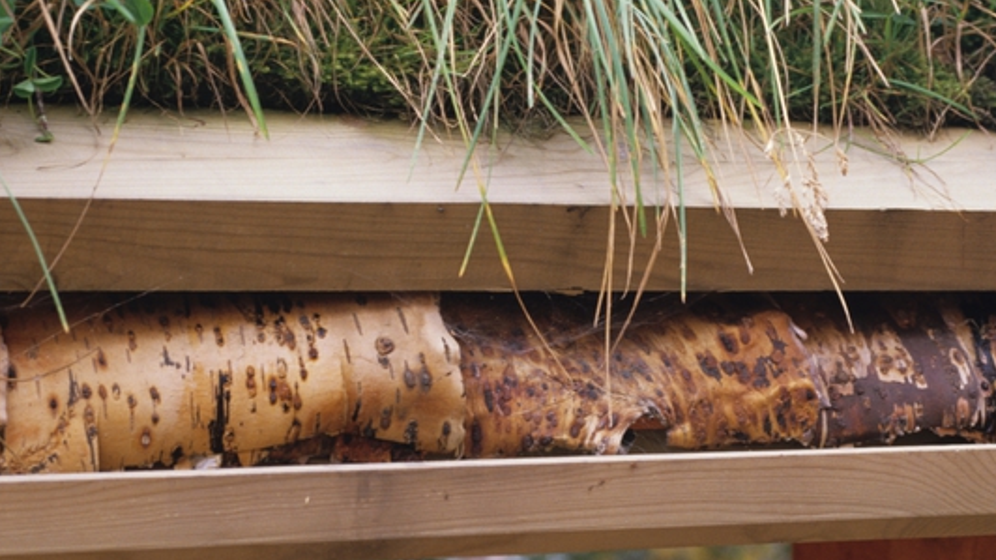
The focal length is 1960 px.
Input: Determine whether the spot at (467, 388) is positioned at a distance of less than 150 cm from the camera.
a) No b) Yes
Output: b
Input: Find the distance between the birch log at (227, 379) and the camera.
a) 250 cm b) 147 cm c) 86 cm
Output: c
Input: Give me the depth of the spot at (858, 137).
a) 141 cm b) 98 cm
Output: b
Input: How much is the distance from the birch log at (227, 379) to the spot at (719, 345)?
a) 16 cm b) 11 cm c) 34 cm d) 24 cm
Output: d
